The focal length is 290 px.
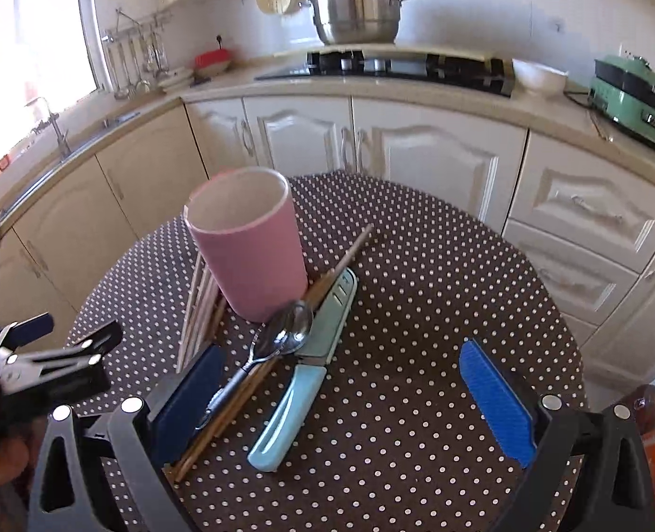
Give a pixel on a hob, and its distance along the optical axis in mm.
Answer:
(387, 67), 610 mm

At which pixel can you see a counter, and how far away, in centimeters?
(435,95), 48.9 centimeters

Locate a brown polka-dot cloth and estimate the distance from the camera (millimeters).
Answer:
[426,309], 245 millimeters

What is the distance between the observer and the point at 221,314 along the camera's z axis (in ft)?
0.88

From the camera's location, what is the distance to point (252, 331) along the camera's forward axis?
0.838ft

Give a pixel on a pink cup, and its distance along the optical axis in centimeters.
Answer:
[250,248], 19.9 centimeters

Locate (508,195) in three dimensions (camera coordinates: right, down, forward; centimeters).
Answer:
(39.6, -15.5, 54.0)

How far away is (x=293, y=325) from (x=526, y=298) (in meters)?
0.22

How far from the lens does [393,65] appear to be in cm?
66.2

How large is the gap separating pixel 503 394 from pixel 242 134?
105.4 centimetres

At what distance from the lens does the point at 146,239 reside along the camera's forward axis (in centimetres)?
37.9

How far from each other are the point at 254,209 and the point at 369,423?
0.628 ft

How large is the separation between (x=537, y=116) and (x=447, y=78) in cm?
26.1

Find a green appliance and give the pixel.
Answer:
[633,101]

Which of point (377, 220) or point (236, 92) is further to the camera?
point (236, 92)

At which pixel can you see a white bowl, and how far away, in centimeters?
[538, 77], 43.5 centimeters

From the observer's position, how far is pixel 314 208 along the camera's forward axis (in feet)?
1.21

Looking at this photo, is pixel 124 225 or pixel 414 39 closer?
pixel 414 39

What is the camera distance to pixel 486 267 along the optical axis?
0.871 feet

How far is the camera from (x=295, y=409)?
0.19 meters

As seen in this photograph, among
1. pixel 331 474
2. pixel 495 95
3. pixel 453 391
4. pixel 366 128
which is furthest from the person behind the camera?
pixel 366 128

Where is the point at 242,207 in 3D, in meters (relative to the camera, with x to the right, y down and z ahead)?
(-0.073, -0.049, 0.237)

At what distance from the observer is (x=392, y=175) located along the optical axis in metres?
0.70
